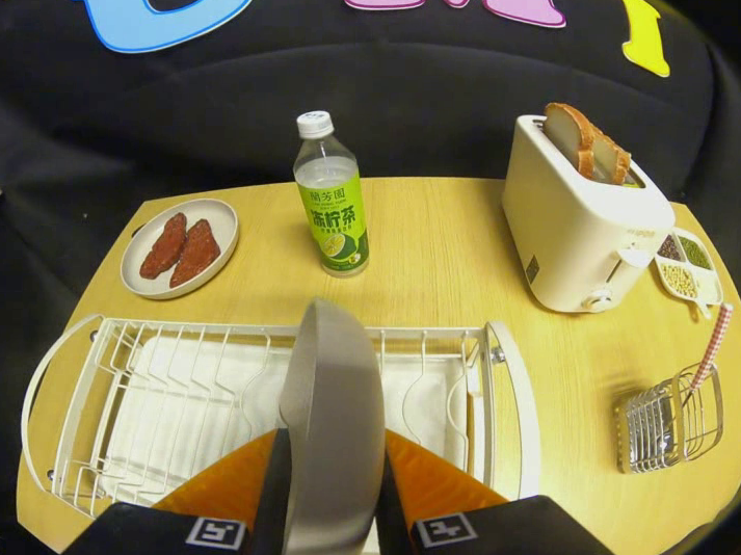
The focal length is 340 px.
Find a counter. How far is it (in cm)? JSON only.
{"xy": [447, 242], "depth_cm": 40.5}
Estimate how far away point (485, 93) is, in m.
0.403
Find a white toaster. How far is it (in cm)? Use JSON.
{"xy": [582, 221], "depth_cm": 22.2}
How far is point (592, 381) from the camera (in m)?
0.265
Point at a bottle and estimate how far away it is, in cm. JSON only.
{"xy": [331, 195], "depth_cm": 29.8}
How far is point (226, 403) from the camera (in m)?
0.310
